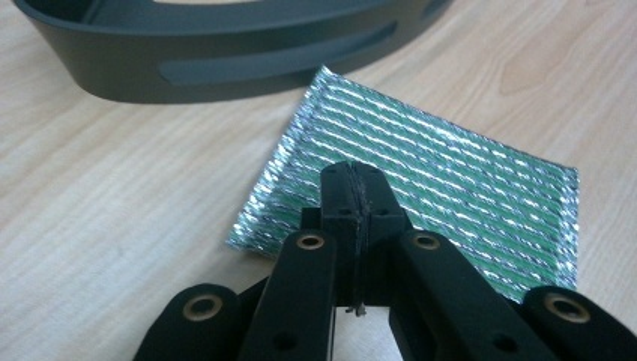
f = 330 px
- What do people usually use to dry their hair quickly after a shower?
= A hair dryer
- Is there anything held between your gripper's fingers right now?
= No, my fingers look closed with nothing held between them, just above a flat ridged item.
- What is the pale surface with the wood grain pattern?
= A tabletop
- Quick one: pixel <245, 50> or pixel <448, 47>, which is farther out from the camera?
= pixel <448, 47>
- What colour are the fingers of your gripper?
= They are black.
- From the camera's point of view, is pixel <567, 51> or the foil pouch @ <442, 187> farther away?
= pixel <567, 51>
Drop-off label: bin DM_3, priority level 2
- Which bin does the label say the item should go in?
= Bin DM_3
